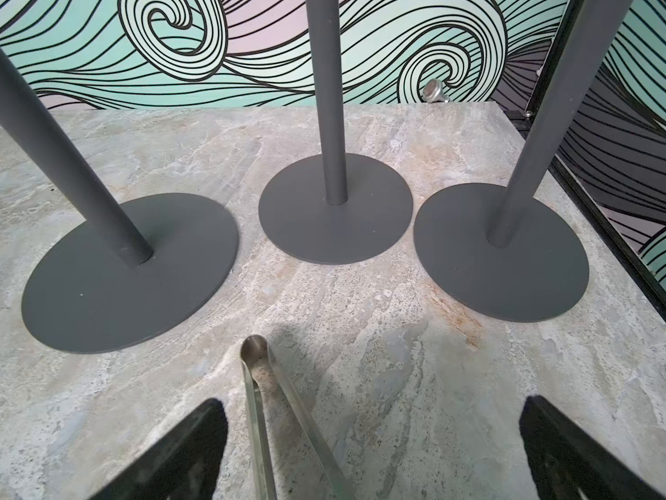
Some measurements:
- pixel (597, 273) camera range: 8.9 inches
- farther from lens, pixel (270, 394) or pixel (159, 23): pixel (159, 23)
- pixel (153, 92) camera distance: 16.4 inches
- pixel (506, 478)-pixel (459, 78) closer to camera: pixel (506, 478)
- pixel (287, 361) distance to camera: 7.6 inches
